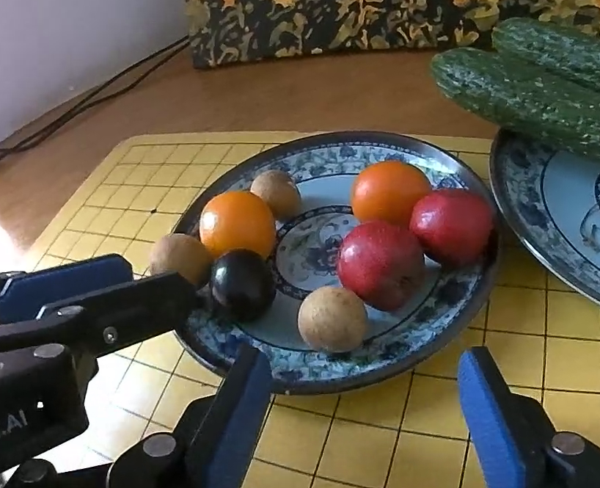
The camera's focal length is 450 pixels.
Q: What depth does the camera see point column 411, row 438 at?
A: Roughly 137 millimeters
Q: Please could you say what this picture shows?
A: It shows a robotic gripper near a decorated plate of colourful round produce on a yellow grid board, with green vegetables on another plate beside it.
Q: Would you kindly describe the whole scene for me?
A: A patterned plate holding orange, red, tan and dark purple round pieces of produce, which may be real or artificial, sits on a yellow board marked with a black grid. To the right, long green bumpy vegetables rest on another patterned plate, and parts of a black and blue robotic gripper reach in from the left and bottom. Behind them are a brown surface, some dark cables and something with a camouflage-like pattern.
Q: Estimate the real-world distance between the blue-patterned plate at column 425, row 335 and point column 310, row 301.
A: Roughly 42 millimeters
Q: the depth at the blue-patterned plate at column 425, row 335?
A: Roughly 152 millimeters
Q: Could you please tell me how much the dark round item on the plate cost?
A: I'm sorry, but the photo doesn't show what it cost.
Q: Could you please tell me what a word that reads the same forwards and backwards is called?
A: It is called a palindrome.
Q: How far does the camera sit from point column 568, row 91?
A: Roughly 168 millimeters
